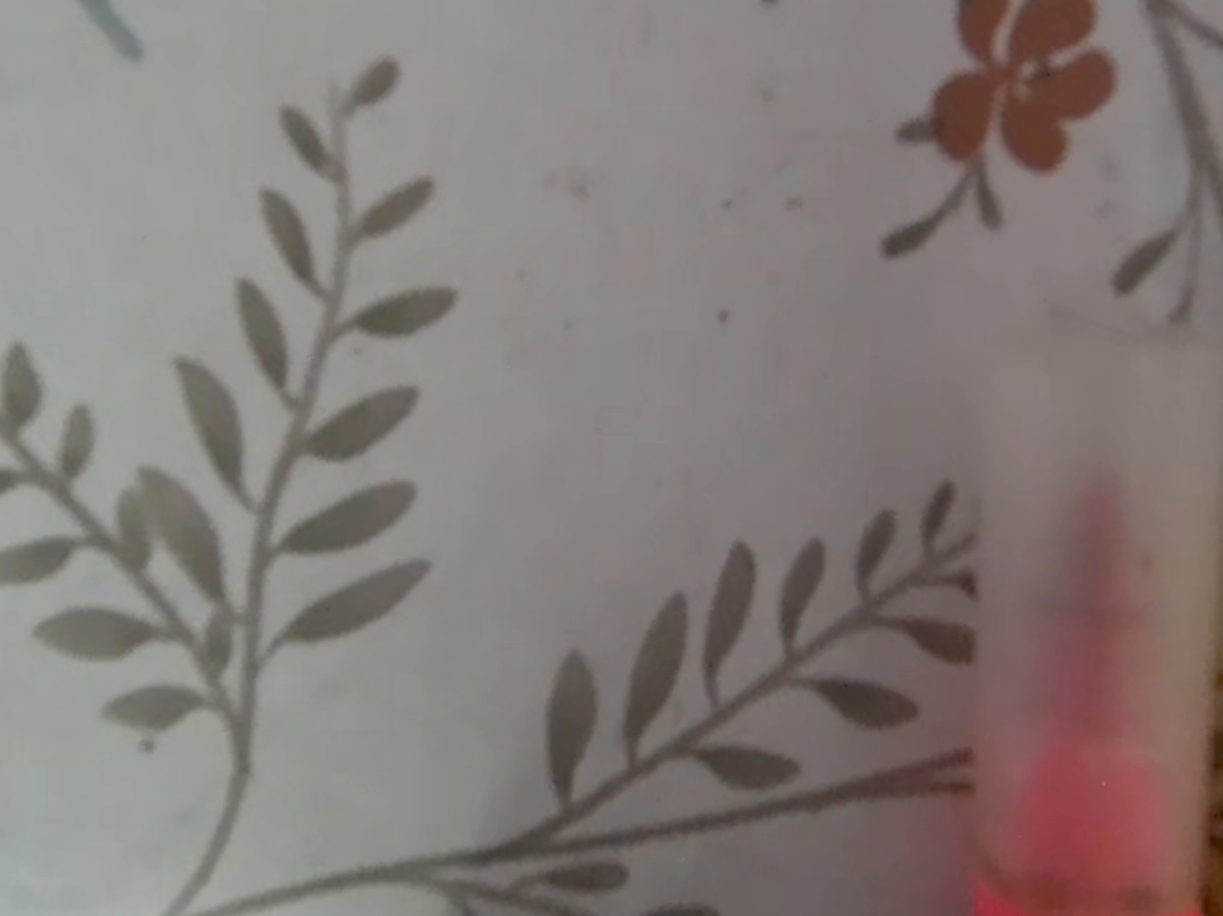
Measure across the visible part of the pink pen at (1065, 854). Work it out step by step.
Physical size ≈ 1.6 cm
Edge pixels: (976, 851), (1202, 861)
Size in the image = √((1202 − 976)² + (861 − 851)²) = 226 px
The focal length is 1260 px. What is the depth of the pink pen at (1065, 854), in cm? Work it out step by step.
Distance = focal length × physical size / size in the image = 1260 × 1.6 / 226 = 8.9 cm
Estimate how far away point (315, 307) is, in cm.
8.8
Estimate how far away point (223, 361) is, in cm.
8.8
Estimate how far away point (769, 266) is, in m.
0.09
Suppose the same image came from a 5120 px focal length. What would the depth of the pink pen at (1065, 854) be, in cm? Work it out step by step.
Distance = focal length × physical size / size in the image = 5120 × 1.6 / 226 = 36.2 cm
